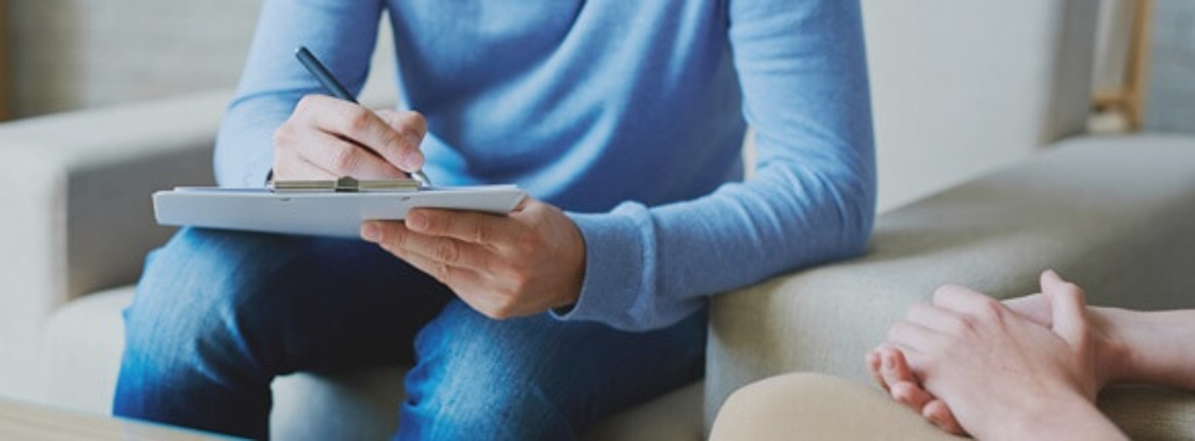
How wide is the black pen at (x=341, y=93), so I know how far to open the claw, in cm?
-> 1.1cm
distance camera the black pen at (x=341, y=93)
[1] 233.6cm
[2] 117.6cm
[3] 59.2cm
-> 1
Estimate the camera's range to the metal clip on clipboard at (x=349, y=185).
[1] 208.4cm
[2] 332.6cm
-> 1
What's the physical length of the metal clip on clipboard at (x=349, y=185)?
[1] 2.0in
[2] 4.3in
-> 2
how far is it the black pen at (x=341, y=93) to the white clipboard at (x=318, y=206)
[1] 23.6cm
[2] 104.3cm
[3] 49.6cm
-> 1
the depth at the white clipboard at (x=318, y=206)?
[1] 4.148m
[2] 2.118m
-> 2
